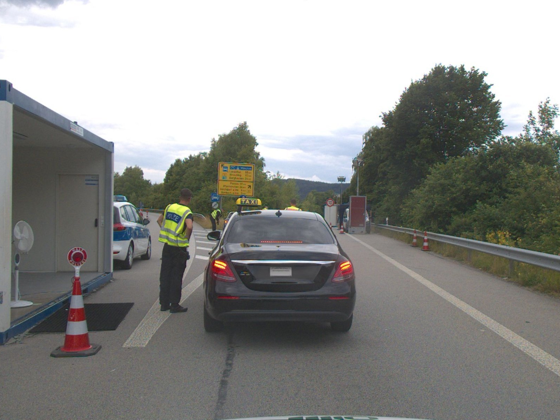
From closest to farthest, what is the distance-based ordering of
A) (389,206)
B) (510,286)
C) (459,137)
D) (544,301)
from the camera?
(544,301) → (510,286) → (459,137) → (389,206)

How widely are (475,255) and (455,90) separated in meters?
26.7

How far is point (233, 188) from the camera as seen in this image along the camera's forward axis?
5211cm

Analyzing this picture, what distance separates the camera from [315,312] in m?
6.06

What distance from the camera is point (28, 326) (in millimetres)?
6933

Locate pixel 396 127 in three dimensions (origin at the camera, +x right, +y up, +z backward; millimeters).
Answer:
(8731, 5851, -41852)

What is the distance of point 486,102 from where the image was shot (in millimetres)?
41829

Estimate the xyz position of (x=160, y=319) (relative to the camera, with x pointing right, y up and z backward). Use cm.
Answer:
(-162, -142, -779)

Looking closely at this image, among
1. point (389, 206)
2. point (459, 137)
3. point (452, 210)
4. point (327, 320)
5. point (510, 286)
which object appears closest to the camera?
point (327, 320)

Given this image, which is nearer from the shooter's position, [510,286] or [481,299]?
[481,299]

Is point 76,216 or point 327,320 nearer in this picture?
point 327,320

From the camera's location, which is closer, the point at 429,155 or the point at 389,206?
the point at 429,155

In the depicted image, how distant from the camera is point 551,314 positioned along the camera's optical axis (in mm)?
8521

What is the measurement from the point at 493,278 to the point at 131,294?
8.20 m

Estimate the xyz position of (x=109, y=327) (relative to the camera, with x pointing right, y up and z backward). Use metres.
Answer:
(-1.78, -1.17, -5.99)

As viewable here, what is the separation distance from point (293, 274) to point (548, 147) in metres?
21.0

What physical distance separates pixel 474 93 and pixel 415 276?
32.7 meters

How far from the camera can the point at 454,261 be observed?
1774cm

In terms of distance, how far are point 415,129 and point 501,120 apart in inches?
258

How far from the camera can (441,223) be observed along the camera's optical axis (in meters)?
24.8

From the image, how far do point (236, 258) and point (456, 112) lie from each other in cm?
3712

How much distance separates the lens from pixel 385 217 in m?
45.5

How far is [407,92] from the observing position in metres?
42.6
